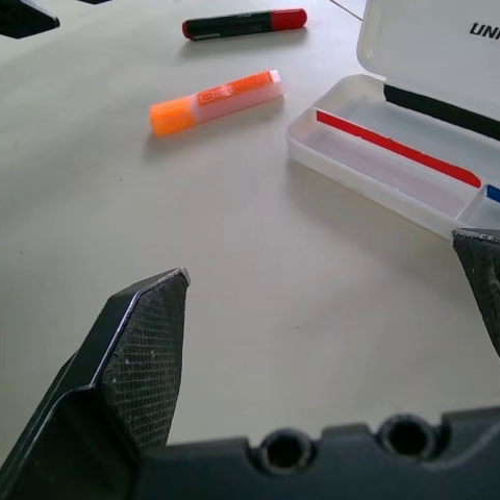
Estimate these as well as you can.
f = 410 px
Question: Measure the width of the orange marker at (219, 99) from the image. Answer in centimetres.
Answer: 2.2

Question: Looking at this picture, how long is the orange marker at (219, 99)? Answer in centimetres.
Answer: 10.9

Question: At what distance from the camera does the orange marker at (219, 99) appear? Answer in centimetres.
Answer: 32.5

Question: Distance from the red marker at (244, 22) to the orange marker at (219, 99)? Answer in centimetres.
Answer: 12.0

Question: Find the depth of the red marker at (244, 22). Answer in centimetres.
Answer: 39.2

